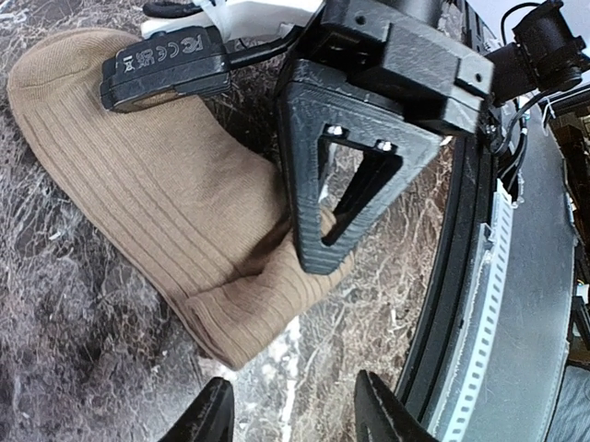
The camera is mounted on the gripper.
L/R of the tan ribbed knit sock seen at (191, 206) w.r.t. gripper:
left
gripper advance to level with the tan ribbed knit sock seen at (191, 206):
0.069 meters
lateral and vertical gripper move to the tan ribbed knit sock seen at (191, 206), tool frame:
0.047 meters left / 0.036 meters up
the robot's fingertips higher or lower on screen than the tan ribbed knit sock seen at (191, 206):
lower
